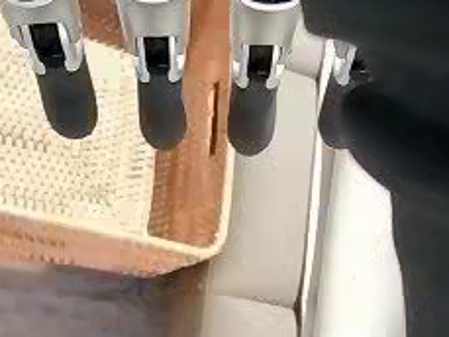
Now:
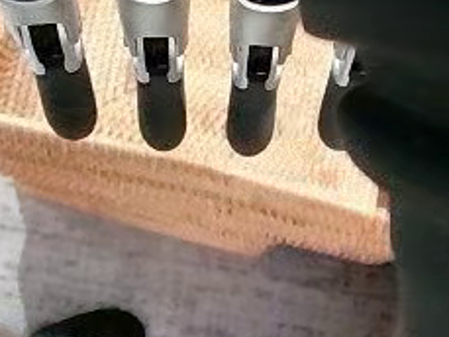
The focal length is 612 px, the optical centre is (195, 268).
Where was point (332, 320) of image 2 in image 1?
[125, 332]
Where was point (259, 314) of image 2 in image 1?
[48, 332]
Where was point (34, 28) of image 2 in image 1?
on the gripper
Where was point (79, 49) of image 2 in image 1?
on the gripper
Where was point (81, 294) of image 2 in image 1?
out of view
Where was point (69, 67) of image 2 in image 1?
on the gripper
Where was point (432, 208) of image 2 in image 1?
on the gripper
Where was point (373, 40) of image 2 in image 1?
on the gripper
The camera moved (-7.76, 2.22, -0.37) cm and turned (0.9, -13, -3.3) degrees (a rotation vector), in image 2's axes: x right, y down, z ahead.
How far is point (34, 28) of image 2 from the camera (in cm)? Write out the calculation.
Same point in image 1: it moves with the camera, so can't triangulate
Estimated depth ≈ 13.6 cm
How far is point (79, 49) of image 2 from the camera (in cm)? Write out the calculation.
Same point in image 1: it moves with the camera, so can't triangulate
Estimated depth ≈ 15.3 cm
